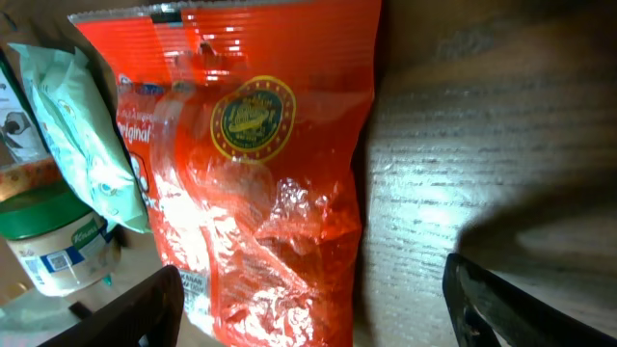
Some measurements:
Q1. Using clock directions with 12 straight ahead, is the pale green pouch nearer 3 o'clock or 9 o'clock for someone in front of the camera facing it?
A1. 3 o'clock

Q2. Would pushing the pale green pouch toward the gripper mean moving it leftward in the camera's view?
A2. No

